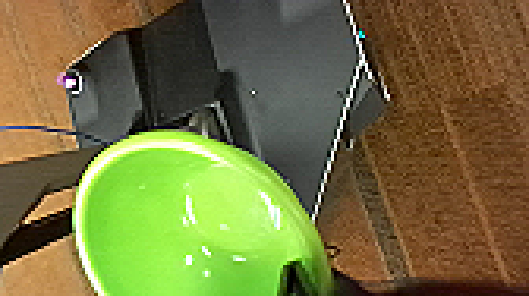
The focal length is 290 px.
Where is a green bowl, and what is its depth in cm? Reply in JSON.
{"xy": [190, 212], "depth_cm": 16.0}
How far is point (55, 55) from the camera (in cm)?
104.8
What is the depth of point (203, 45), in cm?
54.2
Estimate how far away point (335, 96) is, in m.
0.448
